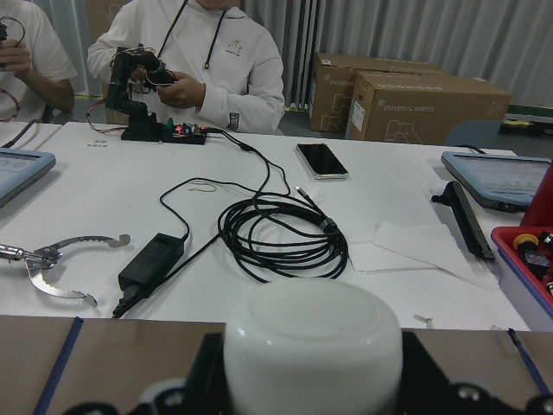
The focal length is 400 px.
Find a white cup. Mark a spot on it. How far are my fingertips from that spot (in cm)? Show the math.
Where the fingertips would meet: at (307, 352), depth ≈ 16.0 cm
White cup: at (314, 345), depth ≈ 11.1 cm
Forward = object depth - fingertip depth = 11.1 - 16.0 = -4.9 cm
Right of the fingertips ≈ -0.2 cm
Down from the fingertips ≈ -2.0 cm
Total distance = sqrt(forward^2 + right^2 + down^2) = sqrt((-4.9)^2 + (-0.2)^2 + (-2.0)^2) = 5.3 cm
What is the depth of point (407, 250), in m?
0.697
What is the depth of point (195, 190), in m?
0.802
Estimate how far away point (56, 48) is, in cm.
130.9
